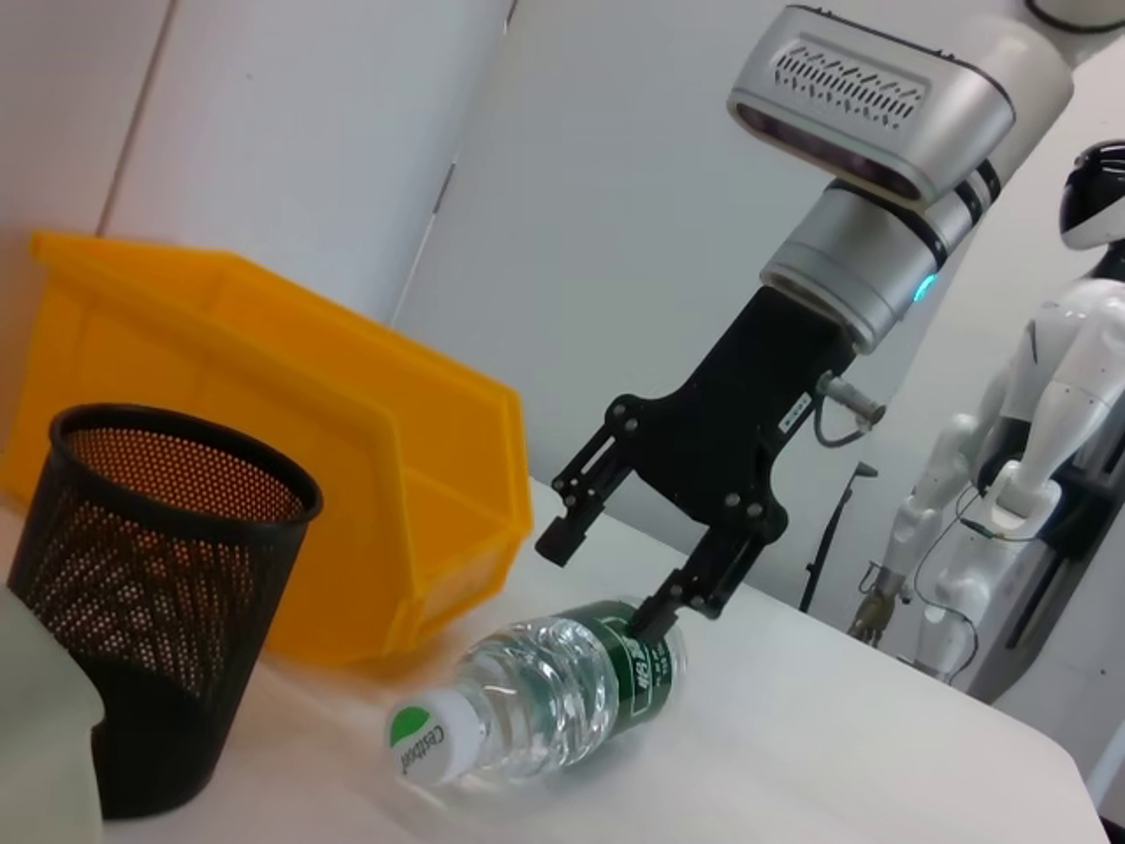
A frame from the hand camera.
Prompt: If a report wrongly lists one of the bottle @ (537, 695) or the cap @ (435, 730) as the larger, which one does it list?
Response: the cap

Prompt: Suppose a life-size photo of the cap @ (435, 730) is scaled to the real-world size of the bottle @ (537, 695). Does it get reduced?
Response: no

